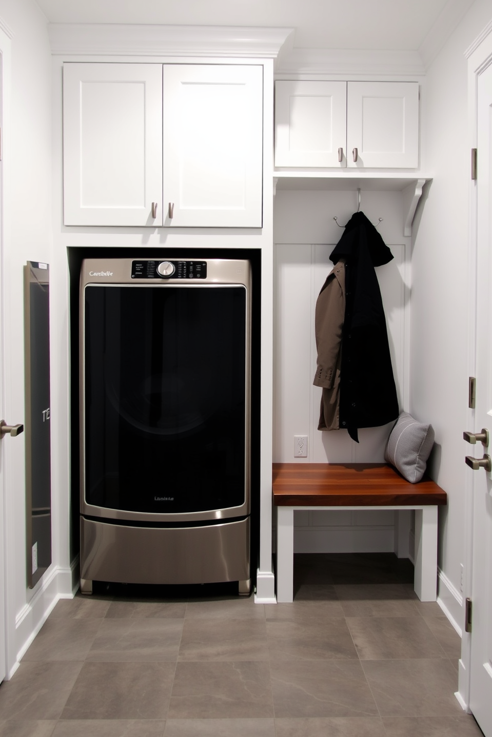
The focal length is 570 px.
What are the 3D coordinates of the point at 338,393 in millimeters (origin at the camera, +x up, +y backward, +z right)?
(-123, -2792, 455)

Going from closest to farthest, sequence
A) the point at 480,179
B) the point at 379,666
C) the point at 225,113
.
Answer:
1. the point at 480,179
2. the point at 379,666
3. the point at 225,113

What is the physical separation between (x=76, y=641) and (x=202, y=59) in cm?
246

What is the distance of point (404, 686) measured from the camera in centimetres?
195

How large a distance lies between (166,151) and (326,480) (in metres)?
1.66

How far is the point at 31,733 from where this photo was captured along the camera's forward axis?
5.65ft

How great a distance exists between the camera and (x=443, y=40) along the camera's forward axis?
241cm

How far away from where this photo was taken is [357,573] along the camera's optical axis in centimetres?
281

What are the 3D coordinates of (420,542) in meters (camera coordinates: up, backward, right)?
(-0.78, -2.54, 0.78)

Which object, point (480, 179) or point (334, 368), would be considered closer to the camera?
point (480, 179)

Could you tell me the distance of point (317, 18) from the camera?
2341mm

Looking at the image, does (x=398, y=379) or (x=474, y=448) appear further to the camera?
(x=398, y=379)

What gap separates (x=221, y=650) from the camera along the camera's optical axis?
2.16m

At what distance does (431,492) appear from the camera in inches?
99.3

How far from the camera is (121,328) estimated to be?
2461mm

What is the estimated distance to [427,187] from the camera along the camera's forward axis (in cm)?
269

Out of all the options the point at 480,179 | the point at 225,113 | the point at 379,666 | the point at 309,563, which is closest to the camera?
the point at 480,179

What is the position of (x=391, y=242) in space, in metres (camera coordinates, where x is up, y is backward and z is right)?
(0.66, -2.93, 0.75)

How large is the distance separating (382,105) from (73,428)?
2126 millimetres

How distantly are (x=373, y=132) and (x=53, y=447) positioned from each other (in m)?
2.07

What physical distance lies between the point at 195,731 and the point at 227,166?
2119 mm

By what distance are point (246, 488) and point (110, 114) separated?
68.4 inches

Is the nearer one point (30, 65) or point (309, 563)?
point (30, 65)
